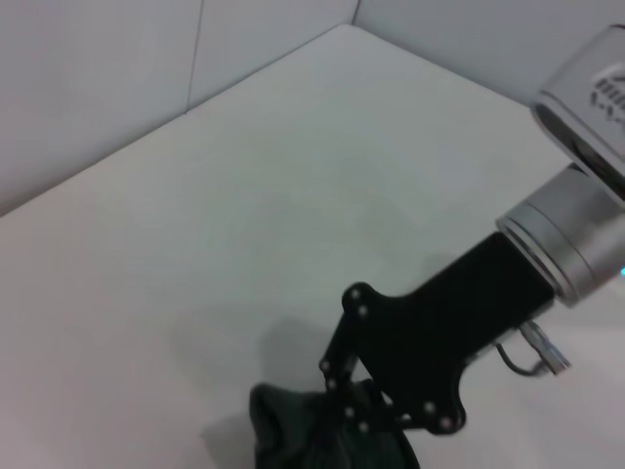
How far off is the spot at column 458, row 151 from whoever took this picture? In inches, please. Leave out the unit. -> 26.7
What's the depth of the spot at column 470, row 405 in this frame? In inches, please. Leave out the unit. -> 16.5
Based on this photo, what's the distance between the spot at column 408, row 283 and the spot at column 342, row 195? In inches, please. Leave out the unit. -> 4.5
